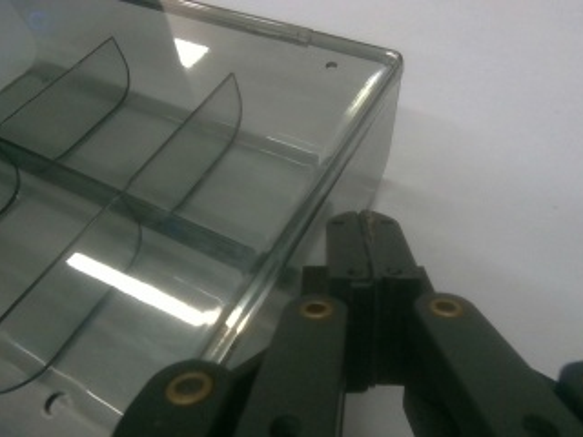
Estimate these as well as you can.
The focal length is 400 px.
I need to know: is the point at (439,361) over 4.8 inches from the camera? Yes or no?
No
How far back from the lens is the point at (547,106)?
6.5 inches
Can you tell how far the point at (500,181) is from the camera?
5.7 inches
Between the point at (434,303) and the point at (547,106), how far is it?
5.7 inches
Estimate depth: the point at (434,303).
2.8 inches
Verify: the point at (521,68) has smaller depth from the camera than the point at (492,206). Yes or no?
No
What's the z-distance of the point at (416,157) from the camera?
6.2 inches
